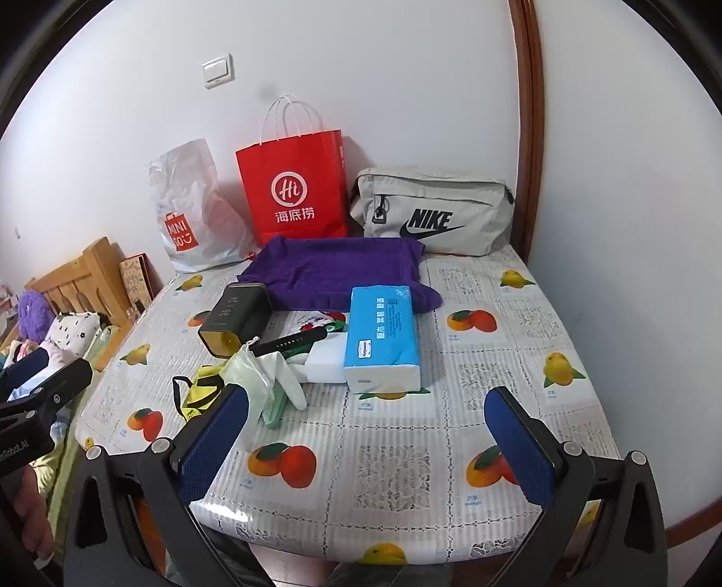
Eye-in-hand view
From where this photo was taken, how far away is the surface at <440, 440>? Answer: 0.281 m
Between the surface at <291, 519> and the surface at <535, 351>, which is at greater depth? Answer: the surface at <535, 351>
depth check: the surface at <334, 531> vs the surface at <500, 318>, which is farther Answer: the surface at <500, 318>
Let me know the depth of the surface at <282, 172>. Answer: 0.549 m
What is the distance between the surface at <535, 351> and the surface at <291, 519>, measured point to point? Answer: 0.395 m
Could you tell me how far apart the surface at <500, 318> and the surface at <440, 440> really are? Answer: 0.241 m
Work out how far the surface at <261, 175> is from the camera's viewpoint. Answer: 0.552 m
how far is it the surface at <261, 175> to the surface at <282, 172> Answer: 0.051 m
